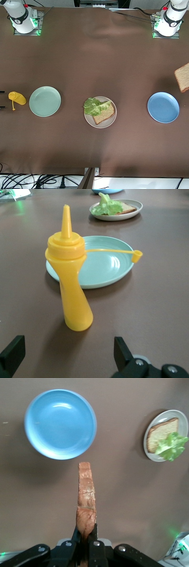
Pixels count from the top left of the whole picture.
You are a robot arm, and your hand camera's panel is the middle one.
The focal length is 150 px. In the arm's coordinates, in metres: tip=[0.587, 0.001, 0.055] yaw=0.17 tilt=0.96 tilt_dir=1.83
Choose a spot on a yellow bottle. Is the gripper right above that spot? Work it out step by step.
Yellow bottle: at (70, 283)
Where the gripper would land: (78, 361)
Error right in the image: about 0.006 m, after correcting for the viewing angle (in raw pixels, the point is left of the landing spot)
Error up in the image: about 0.042 m
Image right, in the arm's axes = (cos(yaw), sin(yaw)) = (cos(0.17), sin(0.17)) = (0.986, 0.169)
Image up, in the arm's axes = (-sin(yaw), cos(yaw)) = (-0.169, 0.986)
Move = error right * image right + error up * image up = 0.006 * (0.986, 0.169) + 0.042 * (-0.169, 0.986) = (-0.001, 0.042) m
Goal = tip + move = (0.587, 0.001) + (-0.001, 0.042) = (0.586, 0.043) m
Length of the move = sqrt((-0.001)^2 + 0.042^2) = 0.042 m
Lined up (within 0.02 m)? 0.042 >= 0.02, so no
